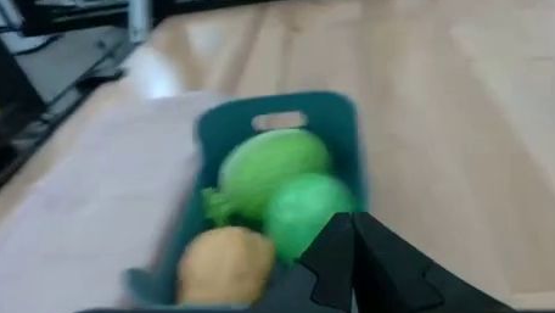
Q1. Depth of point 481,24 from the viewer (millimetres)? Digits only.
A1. 443

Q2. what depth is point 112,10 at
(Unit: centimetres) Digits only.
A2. 72.2

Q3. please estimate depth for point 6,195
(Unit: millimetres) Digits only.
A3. 341

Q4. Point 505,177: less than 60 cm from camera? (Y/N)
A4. Y

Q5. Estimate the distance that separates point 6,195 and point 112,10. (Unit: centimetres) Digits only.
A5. 48.3

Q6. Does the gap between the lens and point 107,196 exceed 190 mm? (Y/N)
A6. Y

